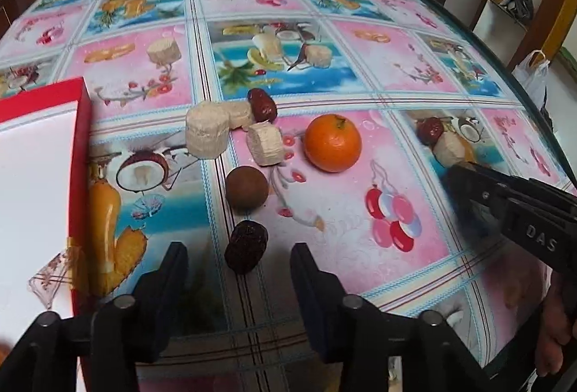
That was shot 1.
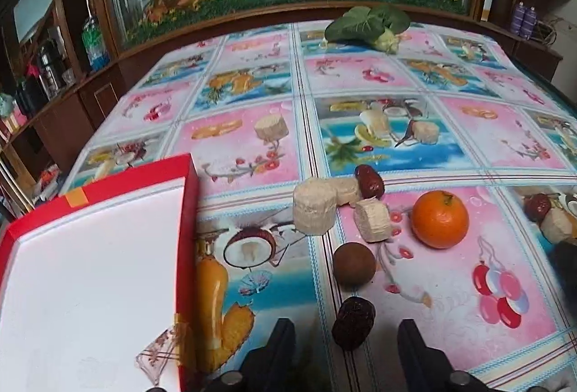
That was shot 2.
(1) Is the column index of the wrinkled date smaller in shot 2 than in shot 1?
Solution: no
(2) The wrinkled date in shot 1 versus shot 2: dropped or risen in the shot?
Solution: risen
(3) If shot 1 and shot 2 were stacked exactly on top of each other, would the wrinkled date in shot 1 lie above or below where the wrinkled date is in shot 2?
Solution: above
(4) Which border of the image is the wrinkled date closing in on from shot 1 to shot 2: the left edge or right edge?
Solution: right edge
